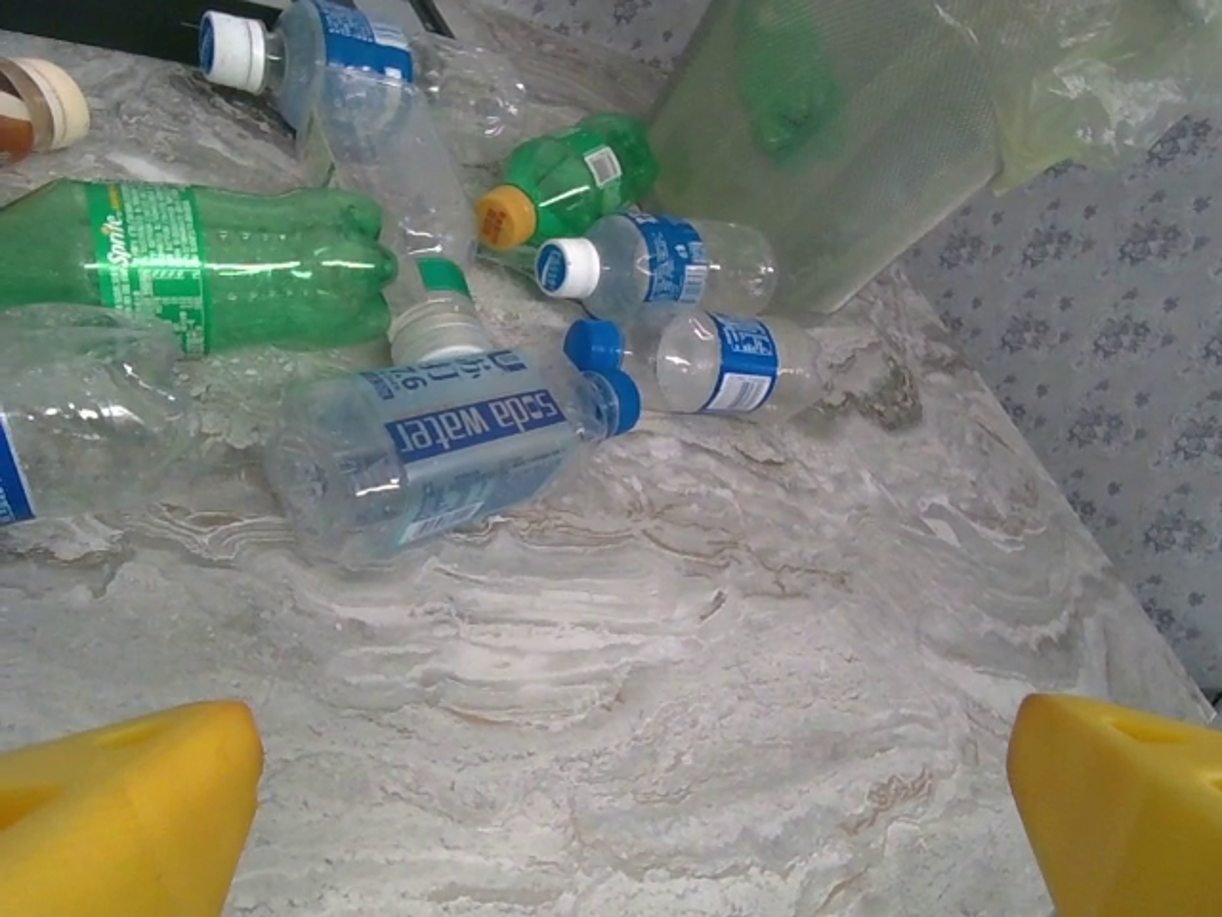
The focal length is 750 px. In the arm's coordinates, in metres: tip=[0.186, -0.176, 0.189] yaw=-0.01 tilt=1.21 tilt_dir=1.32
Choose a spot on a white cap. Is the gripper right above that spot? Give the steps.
White cap: at (231, 39)
Going straight down, the gripper lands: below the picture
Offset right in the picture ~ -0.131 m
Offset up in the picture ~ 0.330 m
Picture right, in the arm's axes = (cos(yaw), sin(yaw)) = (cos(-0.01), sin(-0.01)) = (1.000, -0.010)
Picture up, in the arm's axes = (-sin(yaw), cos(yaw)) = (0.010, 1.000)
Move = offset right * picture right + offset up * picture up = -0.131 * (1.000, -0.010) + 0.330 * (0.010, 1.000) = (-0.128, 0.331) m
Target = tip + move = (0.186, -0.176) + (-0.128, 0.331) = (0.058, 0.155) m
Distance to move = sqrt((-0.128)**2 + 0.331**2) = 0.355 m
Lined up (within 0.02 m)? 0.355 >= 0.02, so no
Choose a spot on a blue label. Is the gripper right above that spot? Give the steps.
Blue label: at (673, 239)
Going straight down, the gripper lands: below the picture
Offset right in the picture ~ 0.097 m
Offset up in the picture ~ 0.323 m
Picture right, in the arm's axes = (cos(yaw), sin(yaw)) = (cos(-0.01), sin(-0.01)) = (1.000, -0.010)
Picture up, in the arm's axes = (-sin(yaw), cos(yaw)) = (0.010, 1.000)
Move = offset right * picture right + offset up * picture up = 0.097 * (1.000, -0.010) + 0.323 * (0.010, 1.000) = (0.100, 0.322) m
Target = tip + move = (0.186, -0.176) + (0.100, 0.322) = (0.286, 0.146) m
Distance to move = sqrt(0.100**2 + 0.322**2) = 0.337 m
Lined up (within 0.02 m)? 0.337 >= 0.02, so no
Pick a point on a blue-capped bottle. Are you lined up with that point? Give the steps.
Blue-capped bottle: at (384, 459)
Going straight down, the gripper lands: below the picture
Offset right in the picture ~ -0.018 m
Offset up in the picture ~ 0.124 m
Picture right, in the arm's axes = (cos(yaw), sin(yaw)) = (cos(-0.01), sin(-0.01)) = (1.000, -0.010)
Picture up, in the arm's axes = (-sin(yaw), cos(yaw)) = (0.010, 1.000)
Move = offset right * picture right + offset up * picture up = -0.018 * (1.000, -0.010) + 0.124 * (0.010, 1.000) = (-0.017, 0.124) m
Target = tip + move = (0.186, -0.176) + (-0.017, 0.124) = (0.169, -0.052) m
Distance to move = sqrt((-0.017)**2 + 0.124**2) = 0.125 m
Lined up (within 0.02 m)? 0.125 >= 0.02, so no
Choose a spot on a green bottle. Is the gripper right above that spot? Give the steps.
Green bottle: at (239, 268)
Going straight down, the gripper lands: below the picture
Offset right in the picture ~ -0.083 m
Offset up in the picture ~ 0.183 m
Picture right, in the arm's axes = (cos(yaw), sin(yaw)) = (cos(-0.01), sin(-0.01)) = (1.000, -0.010)
Picture up, in the arm's axes = (-sin(yaw), cos(yaw)) = (0.010, 1.000)
Move = offset right * picture right + offset up * picture up = -0.083 * (1.000, -0.010) + 0.183 * (0.010, 1.000) = (-0.081, 0.184) m
Target = tip + move = (0.186, -0.176) + (-0.081, 0.184) = (0.105, 0.008) m
Distance to move = sqrt((-0.081)**2 + 0.184**2) = 0.201 m
Lined up (within 0.02 m)? 0.201 >= 0.02, so no
